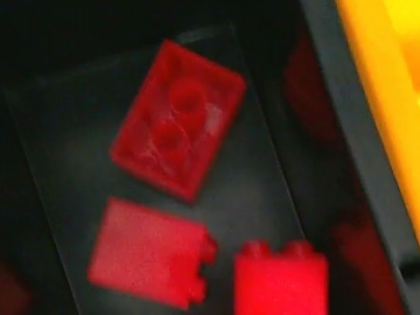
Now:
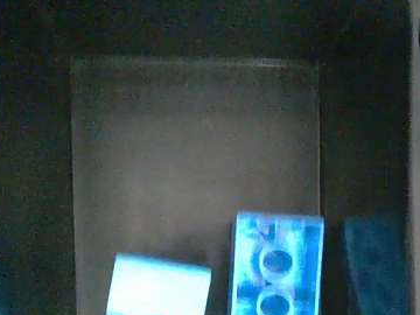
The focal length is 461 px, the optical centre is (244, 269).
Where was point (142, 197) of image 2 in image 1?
out of view
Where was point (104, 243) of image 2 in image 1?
out of view
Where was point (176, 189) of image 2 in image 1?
out of view
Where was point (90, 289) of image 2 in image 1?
out of view
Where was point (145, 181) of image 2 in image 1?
out of view
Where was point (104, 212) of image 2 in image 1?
out of view
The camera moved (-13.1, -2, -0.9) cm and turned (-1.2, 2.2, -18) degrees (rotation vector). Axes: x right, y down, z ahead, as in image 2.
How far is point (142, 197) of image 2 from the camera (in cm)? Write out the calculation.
Same point in image 1: out of view, so can't triangulate
Estimated depth ≈ 18.0 cm
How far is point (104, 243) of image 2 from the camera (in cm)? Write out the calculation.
Same point in image 1: out of view, so can't triangulate
Estimated depth ≈ 17.9 cm
